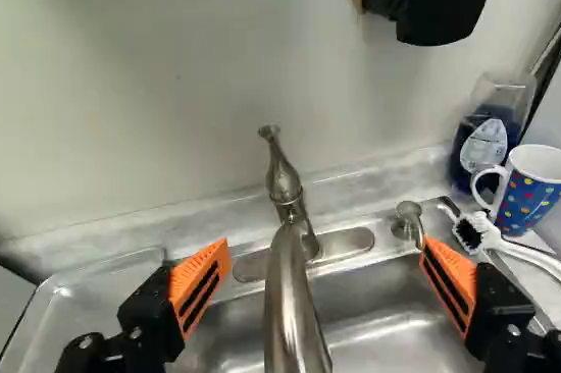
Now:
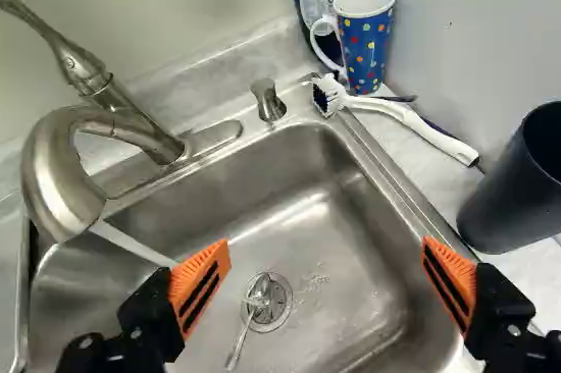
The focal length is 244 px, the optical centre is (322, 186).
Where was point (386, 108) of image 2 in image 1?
[546, 264]
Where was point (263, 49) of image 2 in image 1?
[409, 171]
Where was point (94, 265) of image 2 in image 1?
[194, 342]
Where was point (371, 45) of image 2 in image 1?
[545, 203]
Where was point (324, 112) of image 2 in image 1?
[470, 248]
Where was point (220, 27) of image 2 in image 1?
[379, 148]
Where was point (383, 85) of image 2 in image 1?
[532, 232]
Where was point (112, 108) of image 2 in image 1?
[291, 216]
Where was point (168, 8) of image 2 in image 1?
[347, 131]
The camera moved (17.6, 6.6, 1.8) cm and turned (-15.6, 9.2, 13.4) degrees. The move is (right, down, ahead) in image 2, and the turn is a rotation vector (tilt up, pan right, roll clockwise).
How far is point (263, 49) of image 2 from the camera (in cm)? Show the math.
In image 1: (409, 171)
Lens distortion: small
Without the rotation = (409, 171) rotated by (15.6, -9.2, -13.4) degrees = (357, 88)
Disparity in x = 357 − 263 = 94 px
Pixels from centre = 357 − 322 = 35 px
Depth = (focal length × move right − pixels from centre × move ahead) / disparity = (244 × 17.6 − 35 × 1.8) / 94 = (4294.4 − 63) / 94 = 4231.4 / 94 = 45.0 cm
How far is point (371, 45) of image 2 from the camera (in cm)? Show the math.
In image 1: (545, 203)
Lens distortion: small
Without the rotation = (545, 203) rotated by (15.6, -9.2, -13.4) degrees = (480, 94)
Disparity in x = 480 − 371 = 109 px
Pixels from centre = 480 − 322 = 158 px
Depth = (focal length × move right − pixels from centre × move ahead) / disparity = (244 × 17.6 − 158 × 1.8) / 109 = (4294.4 − 284.4) / 109 = 4010 / 109 = 36.8 cm
